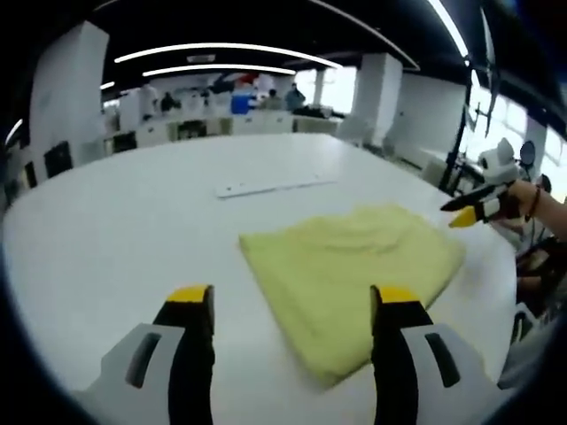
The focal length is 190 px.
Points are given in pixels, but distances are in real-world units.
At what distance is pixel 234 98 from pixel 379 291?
2.44 meters

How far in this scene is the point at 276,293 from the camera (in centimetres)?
19.0

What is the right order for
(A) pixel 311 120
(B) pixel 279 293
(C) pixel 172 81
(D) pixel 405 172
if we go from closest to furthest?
1. (B) pixel 279 293
2. (D) pixel 405 172
3. (A) pixel 311 120
4. (C) pixel 172 81

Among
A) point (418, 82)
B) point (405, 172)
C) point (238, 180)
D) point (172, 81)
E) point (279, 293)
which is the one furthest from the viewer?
point (172, 81)

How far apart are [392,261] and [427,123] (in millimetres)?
4719

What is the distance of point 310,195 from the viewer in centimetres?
39.7

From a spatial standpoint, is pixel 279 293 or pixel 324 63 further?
pixel 324 63

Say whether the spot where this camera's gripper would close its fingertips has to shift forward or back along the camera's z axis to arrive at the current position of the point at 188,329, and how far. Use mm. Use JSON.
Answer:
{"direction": "back", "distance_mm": 65}

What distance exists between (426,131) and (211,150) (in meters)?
4.64

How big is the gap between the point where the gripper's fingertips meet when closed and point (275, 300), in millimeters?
76

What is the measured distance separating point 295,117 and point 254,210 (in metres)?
2.39

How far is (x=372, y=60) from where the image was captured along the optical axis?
3.04 meters

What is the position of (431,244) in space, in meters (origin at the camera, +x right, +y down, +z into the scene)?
(0.270, 0.069, 0.282)

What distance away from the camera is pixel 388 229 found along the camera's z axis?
0.31 metres

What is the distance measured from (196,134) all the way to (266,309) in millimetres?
4786

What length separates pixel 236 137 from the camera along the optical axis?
826 millimetres

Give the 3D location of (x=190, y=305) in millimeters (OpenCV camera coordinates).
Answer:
(-51, 50, 77)

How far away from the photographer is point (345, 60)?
3.97m

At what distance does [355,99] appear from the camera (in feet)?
12.80

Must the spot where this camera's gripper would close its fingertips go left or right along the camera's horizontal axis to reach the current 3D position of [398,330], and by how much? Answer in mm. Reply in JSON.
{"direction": "right", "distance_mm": 48}

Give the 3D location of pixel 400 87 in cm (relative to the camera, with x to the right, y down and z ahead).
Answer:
(282.1, -310.7, 346.6)

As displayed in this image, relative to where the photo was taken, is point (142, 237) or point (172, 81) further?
point (172, 81)

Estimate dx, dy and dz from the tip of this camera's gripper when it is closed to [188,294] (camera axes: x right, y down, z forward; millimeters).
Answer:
(-55, -2, -38)

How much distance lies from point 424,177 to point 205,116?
2.65 m

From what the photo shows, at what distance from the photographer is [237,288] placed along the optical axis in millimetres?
192

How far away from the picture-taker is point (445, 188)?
0.72m

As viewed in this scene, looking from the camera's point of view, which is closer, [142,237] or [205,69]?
[142,237]
